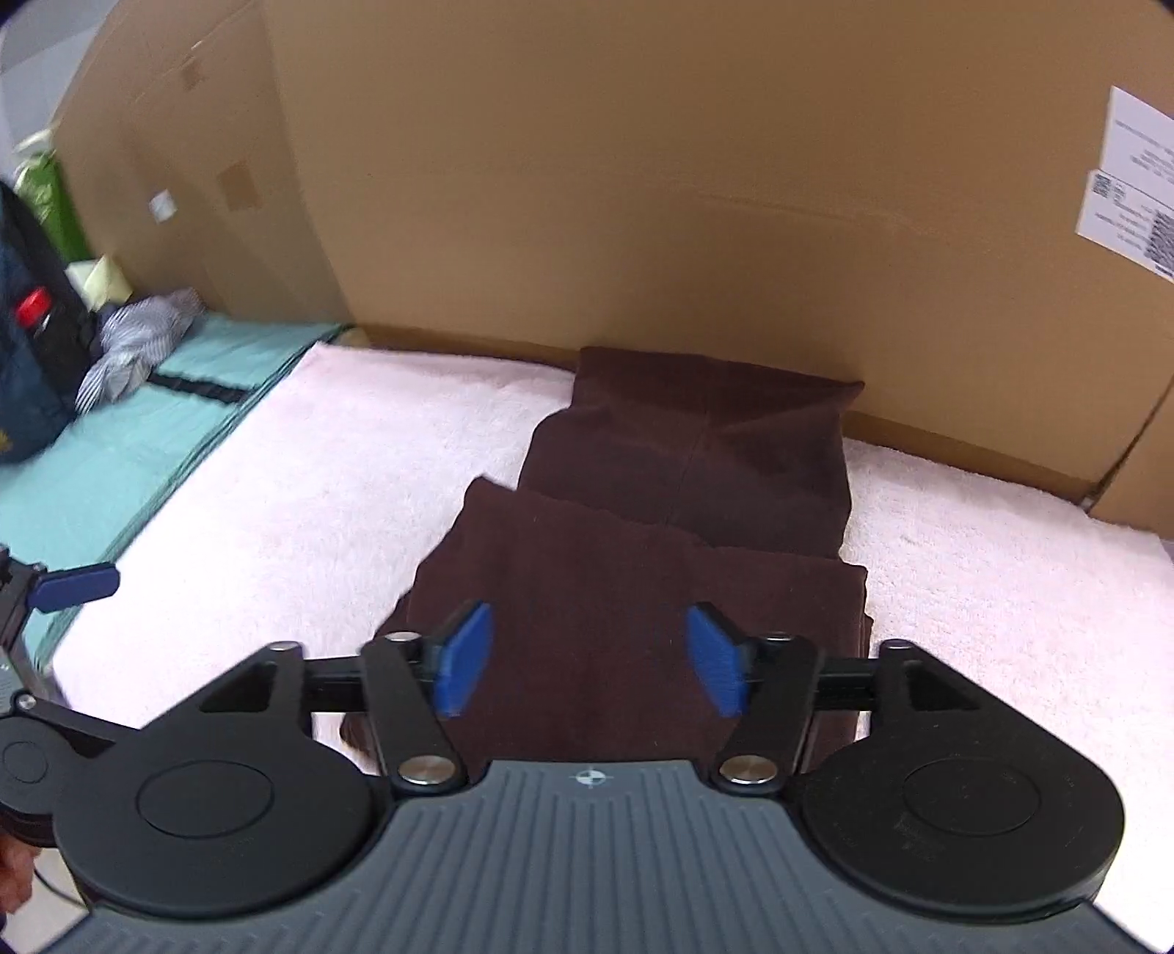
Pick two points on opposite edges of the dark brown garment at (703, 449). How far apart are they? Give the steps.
Actual size ≈ 17.9 cm
Edges: (542, 422), (846, 474)
Size in pixels = √((846 − 542)² + (474 − 422)²) = 308 px
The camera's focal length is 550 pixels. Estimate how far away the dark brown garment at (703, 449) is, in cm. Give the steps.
Depth = focal length × actual size / size in pixels = 550 × 17.9 / 308 = 32.0 cm
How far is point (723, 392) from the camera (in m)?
0.316
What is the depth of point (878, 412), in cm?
30.7
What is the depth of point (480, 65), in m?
0.207
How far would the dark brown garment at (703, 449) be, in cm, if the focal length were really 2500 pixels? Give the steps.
Depth = focal length × actual size / size in pixels = 2500 × 17.9 / 308 = 145.3 cm
